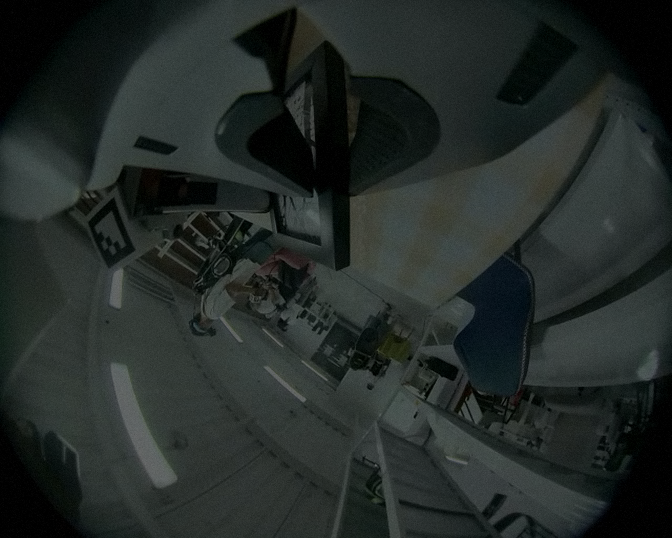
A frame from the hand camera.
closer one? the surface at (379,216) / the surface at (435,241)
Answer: the surface at (435,241)
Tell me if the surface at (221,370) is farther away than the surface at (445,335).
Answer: yep
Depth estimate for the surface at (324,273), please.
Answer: 3.35 m
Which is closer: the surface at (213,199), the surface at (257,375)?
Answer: the surface at (213,199)
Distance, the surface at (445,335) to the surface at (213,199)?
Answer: 2.94 m
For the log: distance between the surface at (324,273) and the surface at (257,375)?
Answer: 3.03 m
